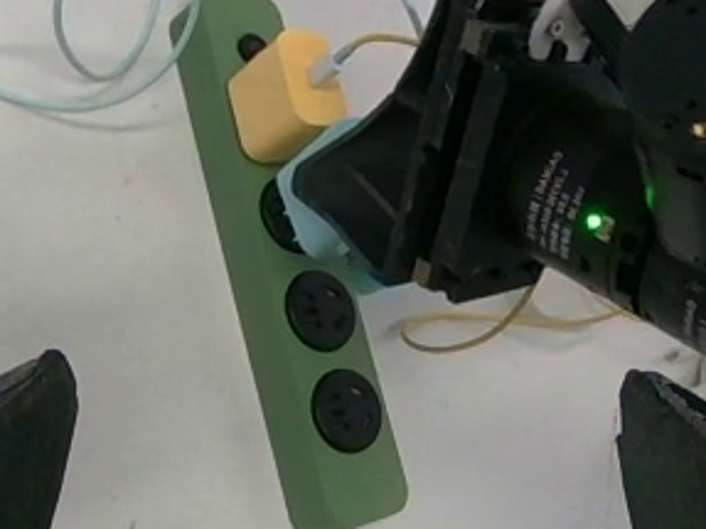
Of pixel (544,296) and pixel (685,306), the camera is closer to pixel (685,306).
From the camera's viewpoint, the farther of pixel (596,298) and pixel (687,70) is pixel (596,298).
By my estimate, pixel (535,311) is 0.55 m from the camera.
The depth of pixel (537,394) is 0.54 m.
Pixel (608,257) appears at a camera distance of 0.28 m.
In the real scene, pixel (685,306) and pixel (535,311) are separated by 0.29 m, point to point.
